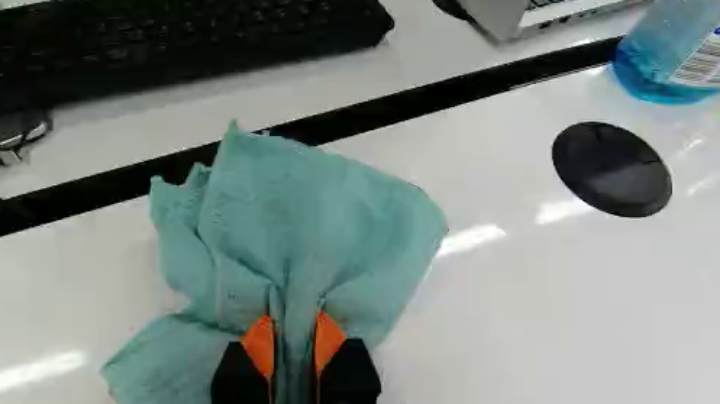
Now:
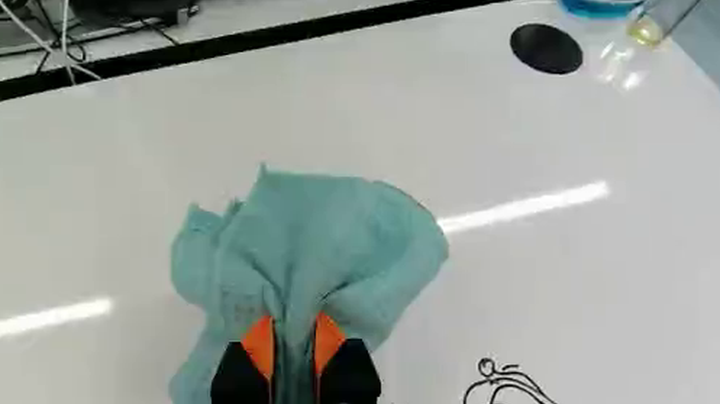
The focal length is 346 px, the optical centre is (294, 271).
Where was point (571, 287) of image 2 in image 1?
out of view
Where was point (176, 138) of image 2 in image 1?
out of view
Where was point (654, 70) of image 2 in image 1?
out of view
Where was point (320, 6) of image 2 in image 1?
[247, 112]
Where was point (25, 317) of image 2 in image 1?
out of view
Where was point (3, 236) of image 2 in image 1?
out of view
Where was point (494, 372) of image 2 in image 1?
out of view
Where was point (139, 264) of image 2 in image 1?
out of view
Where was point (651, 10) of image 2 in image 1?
out of view
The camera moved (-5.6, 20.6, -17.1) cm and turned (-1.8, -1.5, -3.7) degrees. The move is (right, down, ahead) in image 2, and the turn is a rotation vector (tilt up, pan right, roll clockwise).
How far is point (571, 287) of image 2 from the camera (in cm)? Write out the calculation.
Same point in image 1: out of view, so can't triangulate
Depth ≈ 31.4 cm
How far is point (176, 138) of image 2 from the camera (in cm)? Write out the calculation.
Same point in image 1: out of view, so can't triangulate
Depth ≈ 37.5 cm
